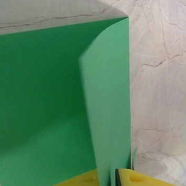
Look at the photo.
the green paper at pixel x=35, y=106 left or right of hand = left
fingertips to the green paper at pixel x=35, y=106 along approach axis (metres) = 0.023
